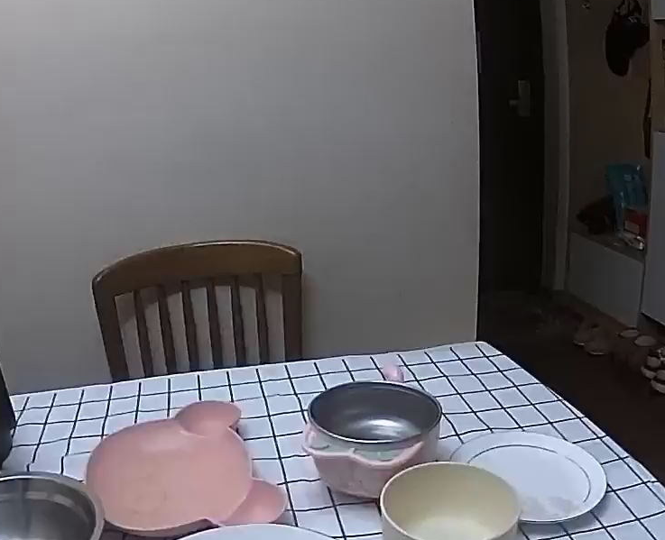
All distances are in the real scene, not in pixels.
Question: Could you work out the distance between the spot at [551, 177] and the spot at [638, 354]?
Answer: The segment joining the spot at [551, 177] and the spot at [638, 354] has a length of 1.08 m.

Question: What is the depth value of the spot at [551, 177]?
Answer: The distance from the camera to the spot at [551, 177] comes out to 3.28 m.

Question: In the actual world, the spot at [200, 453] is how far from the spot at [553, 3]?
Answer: The straight-line distance between the spot at [200, 453] and the spot at [553, 3] is 3.07 m.

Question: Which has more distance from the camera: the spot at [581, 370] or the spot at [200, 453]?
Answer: Of the pair the spot at [200, 453] and the spot at [581, 370], the one farther out is the spot at [581, 370].

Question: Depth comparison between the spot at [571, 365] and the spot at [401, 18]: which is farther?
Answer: Seen from the camera, of the spot at [571, 365] and the spot at [401, 18] the further one is the spot at [571, 365].

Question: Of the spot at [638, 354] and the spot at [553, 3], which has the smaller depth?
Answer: Weighing the spot at [638, 354] against the spot at [553, 3] for camera distance, the nearer is the spot at [638, 354].

